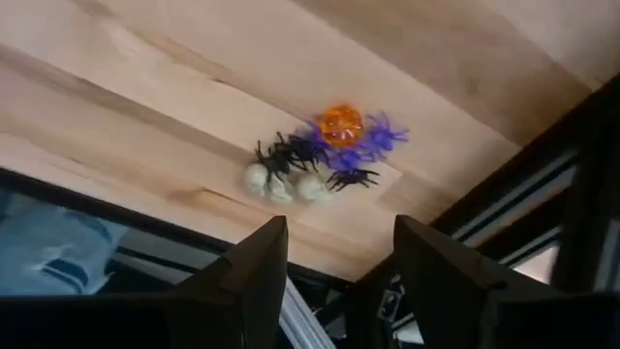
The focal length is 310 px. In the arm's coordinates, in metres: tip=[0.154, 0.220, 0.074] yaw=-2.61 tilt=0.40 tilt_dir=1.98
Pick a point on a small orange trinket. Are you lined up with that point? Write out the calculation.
Small orange trinket: at (339, 122)
Going straight down, the gripper lands at: (344, 106)
Error right in the picture ≈ -0.002 m
Error up in the picture ≈ -0.008 m
Picture right, in the arm's axes = (cos(yaw), sin(yaw)) = (cos(-2.61), sin(-2.61)) = (-0.862, -0.507)
Picture up, in the arm's axes = (-sin(yaw), cos(yaw)) = (0.507, -0.862)
Move = error right × picture right + error up × picture up = -0.002 × (-0.862, -0.507) + (-0.008) × (0.507, -0.862) = (-0.002, 0.008) m
Goal = tip + move = (0.154, 0.220) + (-0.002, 0.008) = (0.152, 0.228) m
Length of the move = √((-0.002)² + 0.008²) = 0.008 m
Lined up (within 0.02 m)? 0.008 < 0.02, so yes
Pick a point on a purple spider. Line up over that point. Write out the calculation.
Purple spider: at (378, 143)
Going straight down, the gripper lands at: (344, 106)
Error right in the picture ≈ 0.021 m
Error up in the picture ≈ -0.024 m
Picture right, in the arm's axes = (cos(yaw), sin(yaw)) = (cos(-2.61), sin(-2.61)) = (-0.862, -0.507)
Picture up, in the arm's axes = (-sin(yaw), cos(yaw)) = (0.507, -0.862)
Move = error right × picture right + error up × picture up = 0.021 × (-0.862, -0.507) + (-0.024) × (0.507, -0.862) = (-0.030, 0.010) m
Goal = tip + move = (0.154, 0.220) + (-0.030, 0.010) = (0.124, 0.230) m
Length of the move = √((-0.030)² + 0.010²) = 0.032 m
Lined up before the move (within 0.02 m)? 0.032 ≥ 0.02, so no
